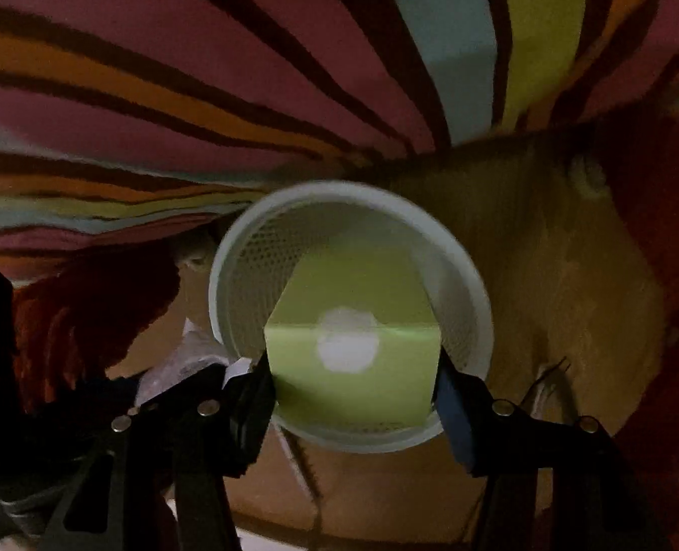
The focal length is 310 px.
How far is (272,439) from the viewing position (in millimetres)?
662

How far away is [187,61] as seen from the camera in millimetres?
66

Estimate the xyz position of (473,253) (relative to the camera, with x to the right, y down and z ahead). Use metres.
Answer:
(0.191, -0.031, 0.412)

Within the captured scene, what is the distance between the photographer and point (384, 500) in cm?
60.5

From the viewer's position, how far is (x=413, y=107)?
13.3 centimetres

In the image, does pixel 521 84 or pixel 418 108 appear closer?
pixel 521 84

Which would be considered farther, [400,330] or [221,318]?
[221,318]

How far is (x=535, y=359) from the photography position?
41.7cm

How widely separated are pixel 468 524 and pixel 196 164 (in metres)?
0.911

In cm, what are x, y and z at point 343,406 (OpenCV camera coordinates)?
(0.1, 4.3, 9.5)

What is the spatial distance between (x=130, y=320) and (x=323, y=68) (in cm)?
40.4

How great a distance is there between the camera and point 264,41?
7.0cm

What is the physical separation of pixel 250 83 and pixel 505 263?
0.415 m

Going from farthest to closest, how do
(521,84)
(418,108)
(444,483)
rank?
(444,483), (418,108), (521,84)

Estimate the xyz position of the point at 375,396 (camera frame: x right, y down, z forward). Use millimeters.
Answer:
(11, 38, 93)

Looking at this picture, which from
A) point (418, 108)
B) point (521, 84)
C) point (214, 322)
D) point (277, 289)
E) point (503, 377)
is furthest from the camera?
point (503, 377)

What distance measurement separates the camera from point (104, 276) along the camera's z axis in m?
0.299

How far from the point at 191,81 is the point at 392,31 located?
6.6 cm

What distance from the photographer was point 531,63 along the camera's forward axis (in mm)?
85

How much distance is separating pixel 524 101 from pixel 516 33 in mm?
71

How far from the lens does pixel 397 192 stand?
1.380 feet

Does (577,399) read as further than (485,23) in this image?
Yes

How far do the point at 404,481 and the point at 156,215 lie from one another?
0.681 metres
